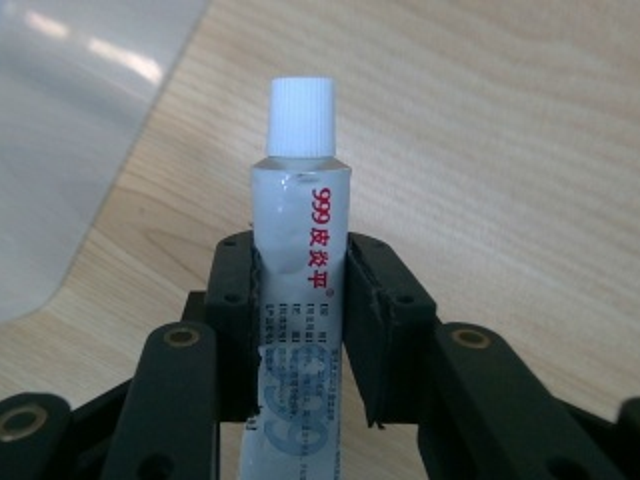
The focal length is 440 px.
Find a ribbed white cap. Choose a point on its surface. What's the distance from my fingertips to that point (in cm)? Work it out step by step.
Where the fingertips would meet: pixel (295, 265), depth ≈ 11.2 cm
Ribbed white cap: pixel (301, 115), depth ≈ 9.0 cm
Forward = object depth - fingertip depth = 9.0 - 11.2 = -2.2 cm
Right of the fingertips ≈ -0.1 cm
Down from the fingertips ≈ -3.2 cm
Straight-line distance = sqrt(forward^2 + right^2 + down^2) = sqrt((-2.2)^2 + (-0.1)^2 + (-3.2)^2) = 3.9 cm
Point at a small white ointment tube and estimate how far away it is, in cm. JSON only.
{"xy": [299, 249], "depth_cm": 9.0}
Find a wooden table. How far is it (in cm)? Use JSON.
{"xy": [539, 151], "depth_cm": 16.0}
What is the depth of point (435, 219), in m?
0.16
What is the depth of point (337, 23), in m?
0.17
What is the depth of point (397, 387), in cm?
7.6
